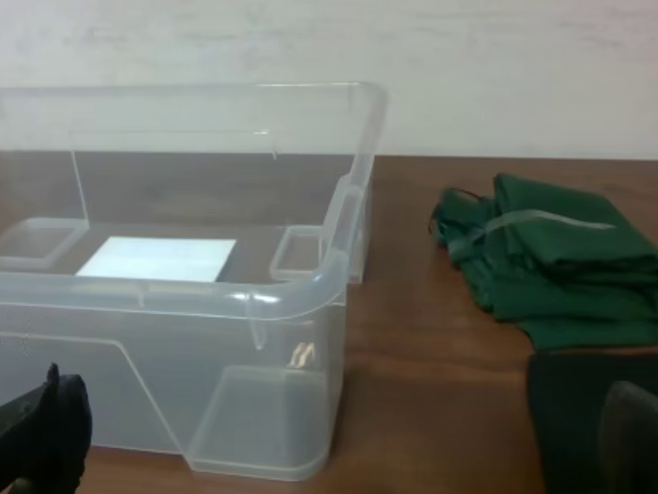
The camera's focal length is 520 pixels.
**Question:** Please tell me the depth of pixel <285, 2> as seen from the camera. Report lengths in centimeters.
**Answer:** Roughly 54.6cm from the viewpoint.

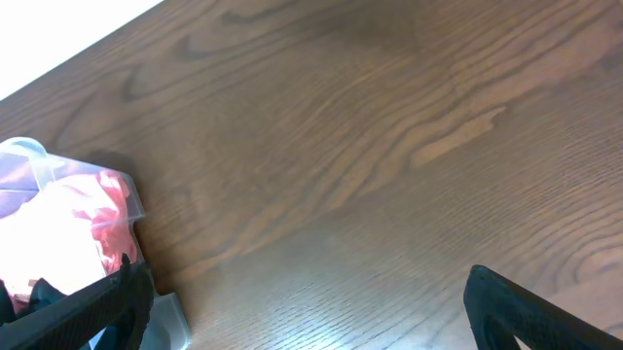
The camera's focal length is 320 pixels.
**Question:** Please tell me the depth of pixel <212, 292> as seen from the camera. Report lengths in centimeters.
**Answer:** Roughly 37.9cm from the viewpoint.

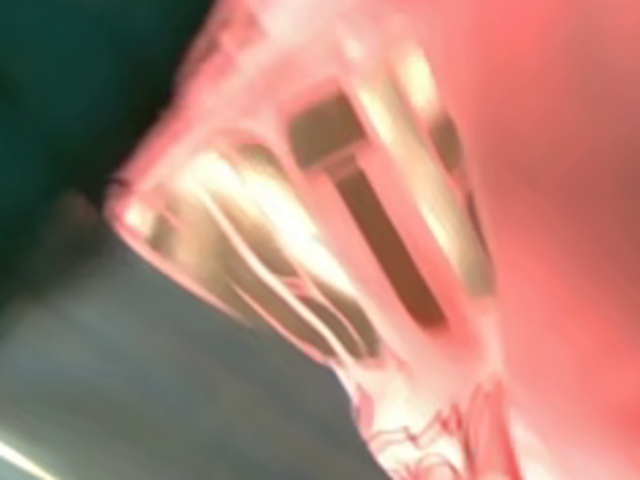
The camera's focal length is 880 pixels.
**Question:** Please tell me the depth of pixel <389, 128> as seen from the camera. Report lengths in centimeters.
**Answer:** Roughly 20.6cm from the viewpoint.

